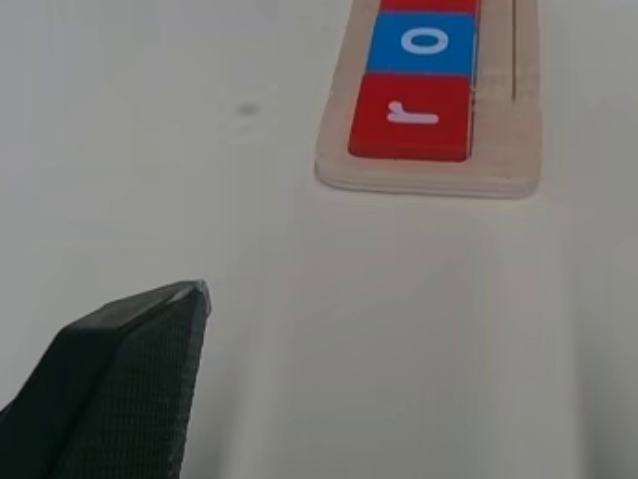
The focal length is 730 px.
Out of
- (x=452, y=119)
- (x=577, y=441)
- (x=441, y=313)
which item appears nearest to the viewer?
(x=577, y=441)

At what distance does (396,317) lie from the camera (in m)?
0.168

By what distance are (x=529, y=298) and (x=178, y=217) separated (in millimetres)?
93

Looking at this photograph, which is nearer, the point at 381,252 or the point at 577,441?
the point at 577,441

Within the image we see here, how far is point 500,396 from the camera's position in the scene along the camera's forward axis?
152 millimetres

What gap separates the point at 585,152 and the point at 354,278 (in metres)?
0.075

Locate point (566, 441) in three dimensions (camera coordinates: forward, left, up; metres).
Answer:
(0.144, -0.050, -0.041)

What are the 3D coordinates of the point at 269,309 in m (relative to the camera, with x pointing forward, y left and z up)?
(0.174, 0.011, -0.017)

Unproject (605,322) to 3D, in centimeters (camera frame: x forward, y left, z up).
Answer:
(16.0, -6.5, -1.9)

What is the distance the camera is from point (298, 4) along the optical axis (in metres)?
0.254

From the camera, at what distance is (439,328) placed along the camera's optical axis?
0.541ft

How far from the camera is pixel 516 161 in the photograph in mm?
186

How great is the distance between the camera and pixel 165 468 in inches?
3.50

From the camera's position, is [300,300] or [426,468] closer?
[426,468]

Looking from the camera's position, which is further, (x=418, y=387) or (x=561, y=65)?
(x=561, y=65)

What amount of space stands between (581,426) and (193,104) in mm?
145

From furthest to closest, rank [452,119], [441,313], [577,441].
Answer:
[452,119], [441,313], [577,441]

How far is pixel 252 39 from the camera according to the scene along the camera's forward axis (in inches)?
9.60

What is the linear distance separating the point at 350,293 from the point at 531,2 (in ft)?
0.416

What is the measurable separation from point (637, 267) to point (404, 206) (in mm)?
60

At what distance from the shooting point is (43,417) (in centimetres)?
6.9

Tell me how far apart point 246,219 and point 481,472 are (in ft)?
0.290

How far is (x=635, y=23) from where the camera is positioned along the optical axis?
229 mm
